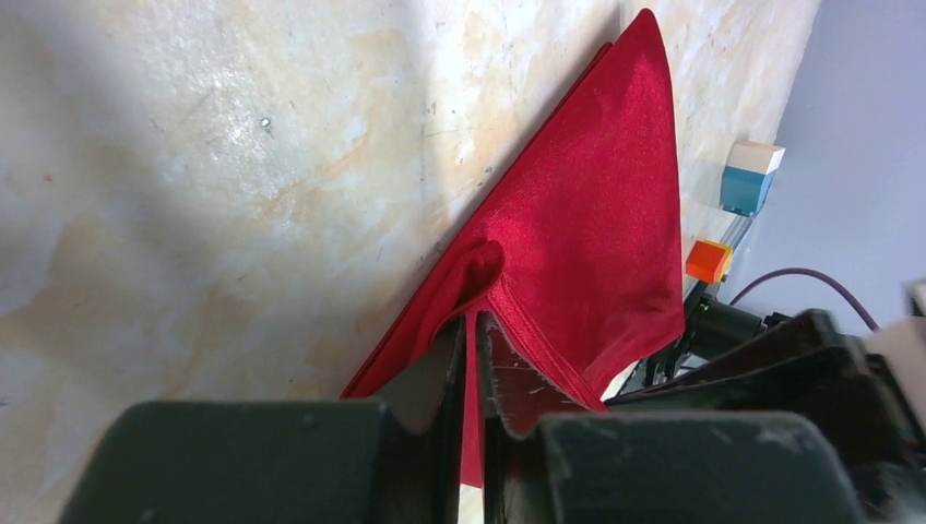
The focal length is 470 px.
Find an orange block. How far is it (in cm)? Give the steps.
Pixel: (709, 259)
Opposite edges: (701, 280), (716, 244)
Span in pixels = sqrt((716 - 701)^2 + (280 - 244)^2) = 39 px
Real span: about 3.5 cm
Distance from the camera = focal length * real span / span in pixels = 470 * 3.5 / 39 = 42.2 cm
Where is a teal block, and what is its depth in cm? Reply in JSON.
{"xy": [744, 185], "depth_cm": 41.0}
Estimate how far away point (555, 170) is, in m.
0.164
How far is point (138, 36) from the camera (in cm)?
6.5
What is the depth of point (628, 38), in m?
0.171
